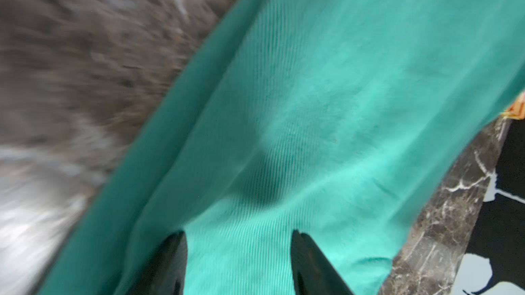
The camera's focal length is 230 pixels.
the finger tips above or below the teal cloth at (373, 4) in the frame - Below.
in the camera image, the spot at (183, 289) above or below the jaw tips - Below.
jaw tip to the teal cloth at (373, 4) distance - 4.5 inches.
